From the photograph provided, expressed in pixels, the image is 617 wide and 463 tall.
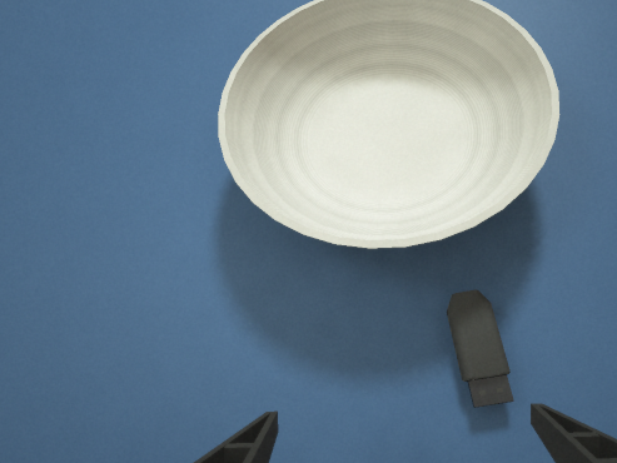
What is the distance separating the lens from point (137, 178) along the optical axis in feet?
0.729

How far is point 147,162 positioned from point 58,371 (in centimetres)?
10.3

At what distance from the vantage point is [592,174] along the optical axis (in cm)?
16.5

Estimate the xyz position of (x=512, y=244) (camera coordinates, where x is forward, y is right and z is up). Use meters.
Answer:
(0.161, 0.089, -0.006)

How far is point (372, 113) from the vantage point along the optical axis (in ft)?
0.662

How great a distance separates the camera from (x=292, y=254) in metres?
0.184

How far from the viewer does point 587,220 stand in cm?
15.8

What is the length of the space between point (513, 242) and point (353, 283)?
0.234ft

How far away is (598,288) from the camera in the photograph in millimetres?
146

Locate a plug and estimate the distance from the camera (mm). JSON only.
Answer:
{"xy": [479, 348], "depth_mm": 140}

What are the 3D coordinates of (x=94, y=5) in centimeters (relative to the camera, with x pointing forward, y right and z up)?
(29.6, -14.2, 15.5)

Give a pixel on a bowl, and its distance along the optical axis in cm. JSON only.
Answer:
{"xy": [388, 115], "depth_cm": 19.9}

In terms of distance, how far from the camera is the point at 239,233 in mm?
195

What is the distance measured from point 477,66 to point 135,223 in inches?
7.28

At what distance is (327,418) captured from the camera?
15.3 centimetres
